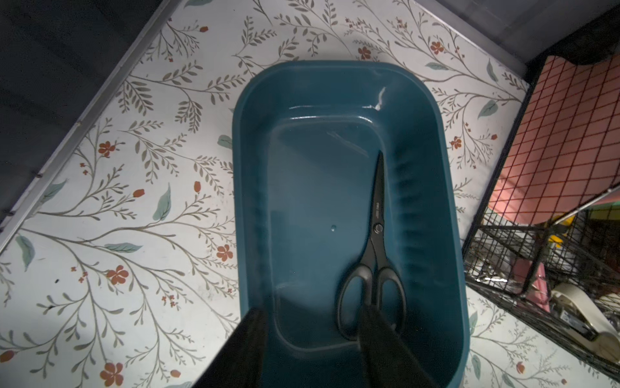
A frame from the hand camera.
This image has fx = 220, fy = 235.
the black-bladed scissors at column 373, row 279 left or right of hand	Right.
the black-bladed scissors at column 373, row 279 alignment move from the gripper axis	64 mm right and 82 mm down.
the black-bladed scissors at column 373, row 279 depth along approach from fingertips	95 mm.
